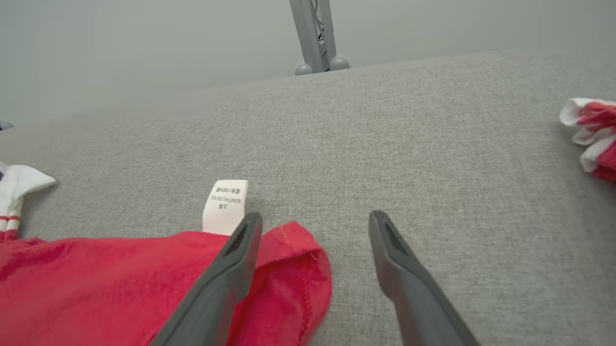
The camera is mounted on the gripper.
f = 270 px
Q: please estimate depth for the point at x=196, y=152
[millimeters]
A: 216
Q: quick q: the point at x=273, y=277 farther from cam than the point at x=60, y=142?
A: No
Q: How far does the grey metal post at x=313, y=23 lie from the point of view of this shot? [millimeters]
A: 519
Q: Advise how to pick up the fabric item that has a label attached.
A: Pinch a raised fold and lift gently.
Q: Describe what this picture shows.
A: A gripper with two dark fingers is over a grey surface with a red cloth bearing a white tag, more red and white fabric at the sides, and a grey metal post in front of a pale wall.
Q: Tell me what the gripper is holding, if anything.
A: The gripper's fingers are open and it isn't holding anything.
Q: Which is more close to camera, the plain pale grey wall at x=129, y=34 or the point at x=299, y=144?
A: point at x=299, y=144
